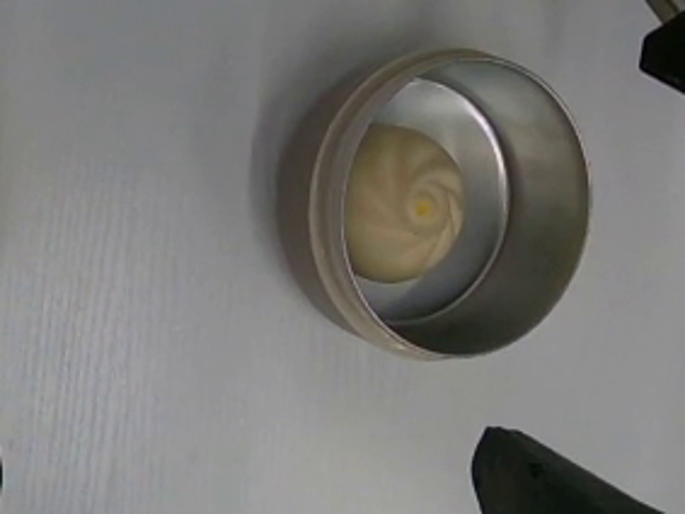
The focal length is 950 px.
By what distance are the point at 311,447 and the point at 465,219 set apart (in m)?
0.116

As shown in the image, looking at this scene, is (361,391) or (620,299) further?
(620,299)

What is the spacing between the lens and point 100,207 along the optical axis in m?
0.343

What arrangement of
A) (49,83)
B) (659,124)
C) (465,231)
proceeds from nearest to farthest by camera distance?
(49,83), (465,231), (659,124)

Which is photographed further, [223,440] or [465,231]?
[465,231]

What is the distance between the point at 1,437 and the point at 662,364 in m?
0.314

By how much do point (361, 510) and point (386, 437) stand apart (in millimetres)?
33

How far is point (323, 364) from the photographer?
1.281ft

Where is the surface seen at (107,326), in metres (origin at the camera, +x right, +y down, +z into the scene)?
(-0.088, 0.026, 0.348)

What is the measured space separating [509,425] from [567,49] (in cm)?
16.9

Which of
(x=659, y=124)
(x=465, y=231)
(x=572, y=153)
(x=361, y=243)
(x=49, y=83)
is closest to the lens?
(x=49, y=83)

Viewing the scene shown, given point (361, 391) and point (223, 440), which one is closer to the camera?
point (223, 440)

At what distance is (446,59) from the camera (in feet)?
1.149

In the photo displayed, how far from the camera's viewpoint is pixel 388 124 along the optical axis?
369 millimetres

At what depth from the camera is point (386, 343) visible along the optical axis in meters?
0.354

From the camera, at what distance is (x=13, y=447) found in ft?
1.103

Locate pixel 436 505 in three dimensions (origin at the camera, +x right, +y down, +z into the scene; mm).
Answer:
(42, 112, 423)

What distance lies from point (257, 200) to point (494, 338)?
10.7 centimetres

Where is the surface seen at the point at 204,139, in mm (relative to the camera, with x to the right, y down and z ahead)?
(-53, -44, 359)

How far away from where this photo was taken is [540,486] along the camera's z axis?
122mm

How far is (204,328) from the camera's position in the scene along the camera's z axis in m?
0.365

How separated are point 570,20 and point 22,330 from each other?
0.267 metres

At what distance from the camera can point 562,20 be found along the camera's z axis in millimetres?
426
